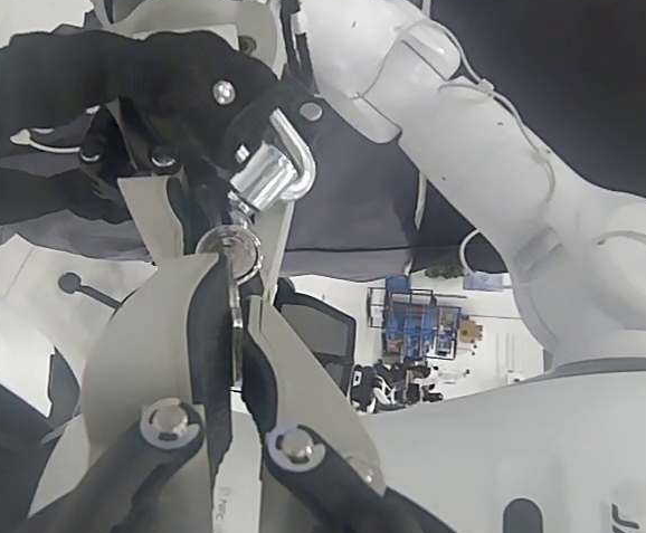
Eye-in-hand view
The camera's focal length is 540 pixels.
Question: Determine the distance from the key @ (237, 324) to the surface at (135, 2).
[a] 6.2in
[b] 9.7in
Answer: a

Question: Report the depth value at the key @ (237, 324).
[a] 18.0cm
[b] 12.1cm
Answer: b

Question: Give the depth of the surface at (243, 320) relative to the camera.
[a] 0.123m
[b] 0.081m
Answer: a

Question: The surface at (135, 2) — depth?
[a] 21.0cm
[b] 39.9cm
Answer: a

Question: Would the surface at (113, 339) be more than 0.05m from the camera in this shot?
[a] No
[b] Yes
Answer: b

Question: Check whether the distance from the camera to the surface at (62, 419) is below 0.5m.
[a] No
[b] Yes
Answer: a

